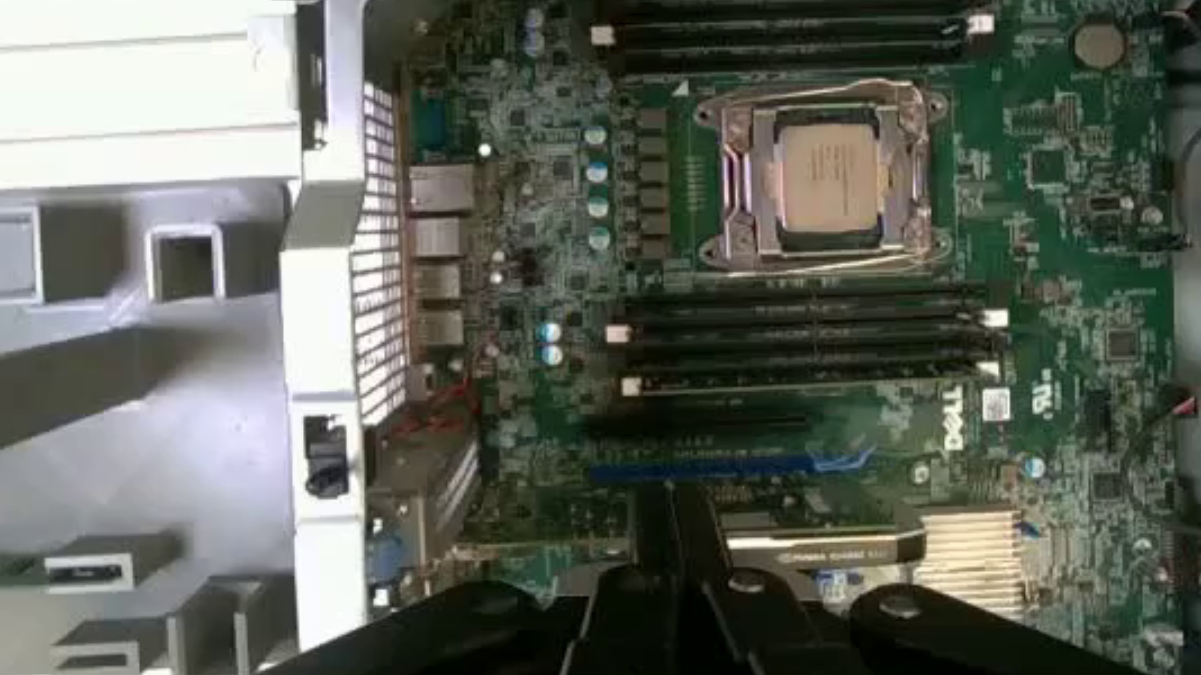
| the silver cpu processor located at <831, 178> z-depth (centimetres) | 35.0 |
